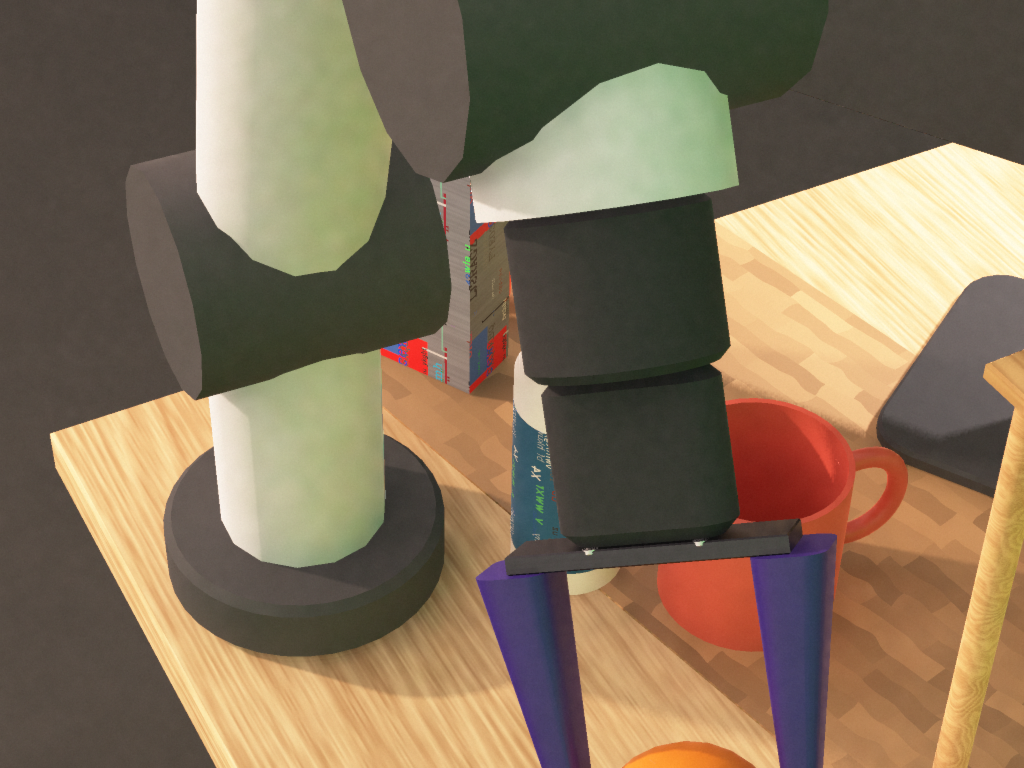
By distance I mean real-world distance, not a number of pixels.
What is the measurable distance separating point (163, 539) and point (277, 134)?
0.320 meters

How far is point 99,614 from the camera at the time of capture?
6.566 feet

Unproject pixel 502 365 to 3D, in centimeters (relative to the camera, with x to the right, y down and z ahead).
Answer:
(-0.5, -1.0, 117.7)

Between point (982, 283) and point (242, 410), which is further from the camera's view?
point (982, 283)

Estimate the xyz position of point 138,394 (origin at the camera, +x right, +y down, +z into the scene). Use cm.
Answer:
(-38.5, 1.1, 222.9)

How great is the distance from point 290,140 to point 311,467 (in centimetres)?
20.1

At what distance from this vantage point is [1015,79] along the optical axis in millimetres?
1050

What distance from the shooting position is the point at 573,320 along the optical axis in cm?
62.1

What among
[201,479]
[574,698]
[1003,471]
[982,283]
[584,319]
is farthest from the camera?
[982,283]

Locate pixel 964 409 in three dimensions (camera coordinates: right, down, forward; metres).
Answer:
(0.239, 0.013, 1.142)

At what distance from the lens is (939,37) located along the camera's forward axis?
105.8 centimetres

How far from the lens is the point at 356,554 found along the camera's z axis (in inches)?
40.28

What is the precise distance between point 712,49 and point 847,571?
0.505 m

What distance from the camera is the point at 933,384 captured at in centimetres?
115.6

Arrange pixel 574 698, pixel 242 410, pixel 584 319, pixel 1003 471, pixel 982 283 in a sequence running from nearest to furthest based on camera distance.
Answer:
1. pixel 584 319
2. pixel 574 698
3. pixel 1003 471
4. pixel 242 410
5. pixel 982 283

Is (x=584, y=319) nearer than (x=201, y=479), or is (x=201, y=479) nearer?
(x=584, y=319)

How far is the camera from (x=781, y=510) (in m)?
1.074

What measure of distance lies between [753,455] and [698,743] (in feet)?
1.331

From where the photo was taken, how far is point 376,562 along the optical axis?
3.345 ft

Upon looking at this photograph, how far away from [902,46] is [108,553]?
0.470m

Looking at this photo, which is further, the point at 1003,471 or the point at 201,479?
the point at 201,479

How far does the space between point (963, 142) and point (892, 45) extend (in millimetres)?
61

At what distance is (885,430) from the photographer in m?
1.128
